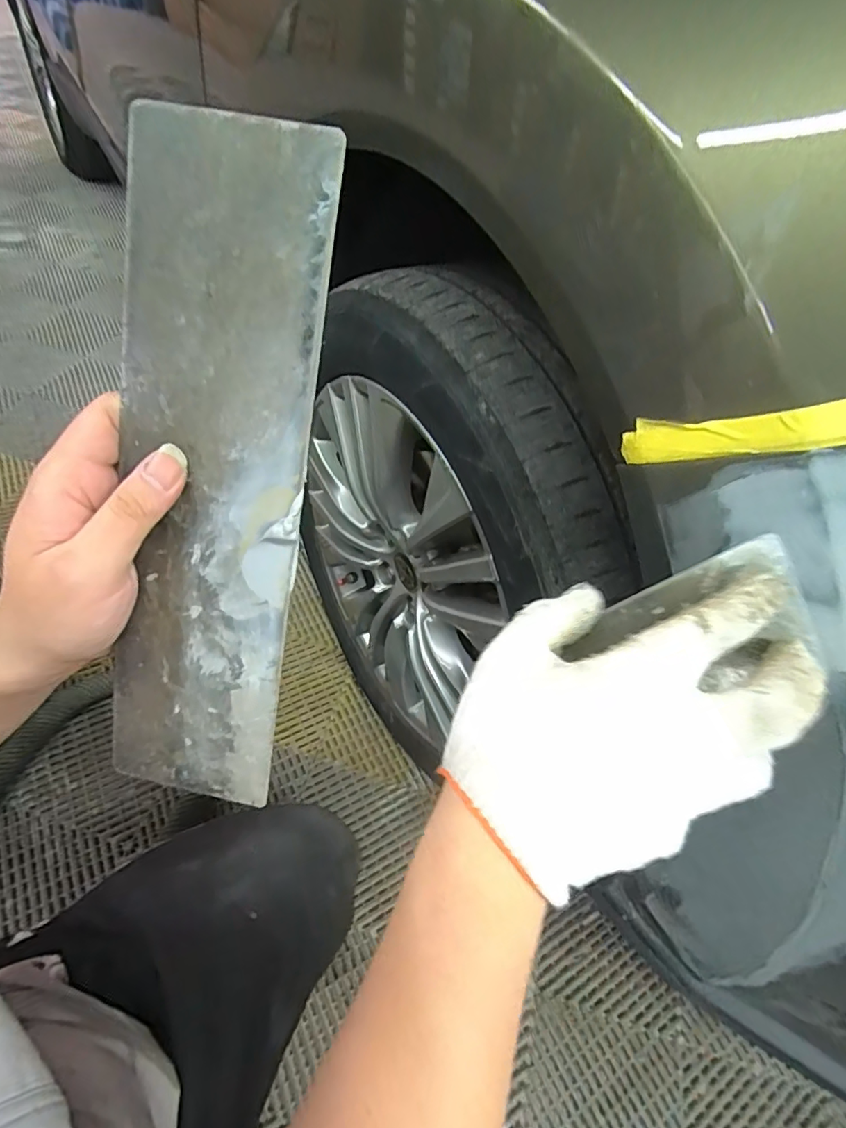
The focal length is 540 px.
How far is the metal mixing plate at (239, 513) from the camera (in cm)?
26.2
